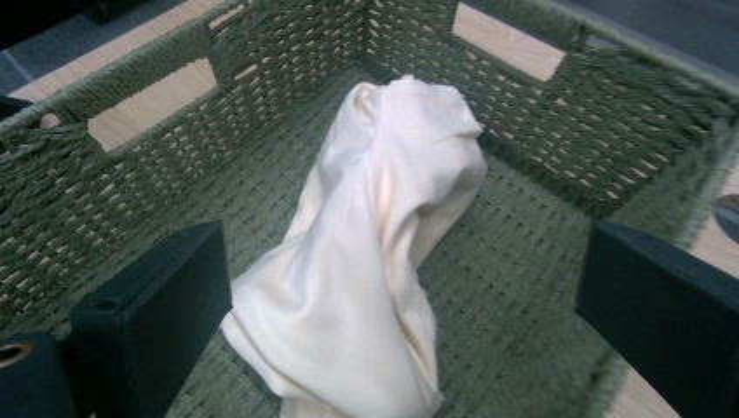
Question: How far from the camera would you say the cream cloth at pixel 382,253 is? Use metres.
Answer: It's roughly 0.190 m from the lens.

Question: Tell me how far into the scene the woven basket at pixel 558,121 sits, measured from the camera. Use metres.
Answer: Depth: 0.264 m.

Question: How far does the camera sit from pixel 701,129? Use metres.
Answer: 0.204 m from the camera.

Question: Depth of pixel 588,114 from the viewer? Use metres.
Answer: I'd say 0.246 m.

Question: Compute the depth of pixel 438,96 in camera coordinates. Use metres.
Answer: 0.237 m from the camera.

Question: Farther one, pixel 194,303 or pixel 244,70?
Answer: Pixel 244,70 is more distant.

